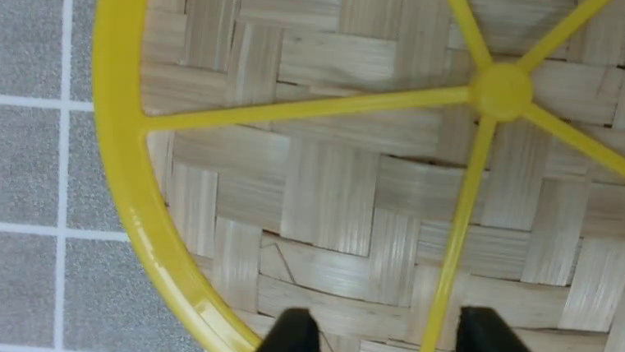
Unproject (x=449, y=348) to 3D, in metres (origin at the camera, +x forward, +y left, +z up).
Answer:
(0.203, -0.038, -0.048)

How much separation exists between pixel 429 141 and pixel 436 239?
1.05 inches

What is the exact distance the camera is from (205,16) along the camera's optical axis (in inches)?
7.79

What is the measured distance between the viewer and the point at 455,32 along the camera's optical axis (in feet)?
0.62

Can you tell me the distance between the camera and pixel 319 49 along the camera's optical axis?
0.20m

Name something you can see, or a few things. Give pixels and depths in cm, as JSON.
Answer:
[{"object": "lid", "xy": [352, 195], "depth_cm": 19.8}]

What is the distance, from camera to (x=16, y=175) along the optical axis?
0.766ft

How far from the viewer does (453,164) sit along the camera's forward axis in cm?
19.4

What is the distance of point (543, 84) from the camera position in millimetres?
186

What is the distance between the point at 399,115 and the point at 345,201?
2.7 centimetres

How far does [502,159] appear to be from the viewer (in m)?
0.19

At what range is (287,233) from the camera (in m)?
0.20

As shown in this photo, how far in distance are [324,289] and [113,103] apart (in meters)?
0.08

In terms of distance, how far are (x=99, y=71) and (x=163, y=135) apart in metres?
0.03

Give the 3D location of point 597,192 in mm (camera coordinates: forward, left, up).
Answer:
(193, -76, -4)
